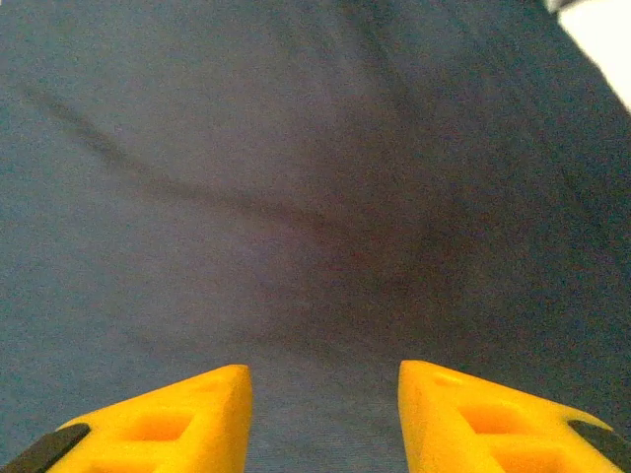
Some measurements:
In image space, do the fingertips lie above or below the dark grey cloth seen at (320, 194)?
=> below
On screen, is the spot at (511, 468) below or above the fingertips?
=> below
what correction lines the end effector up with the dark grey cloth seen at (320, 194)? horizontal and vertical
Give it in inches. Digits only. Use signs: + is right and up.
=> [0.0, 0.9]
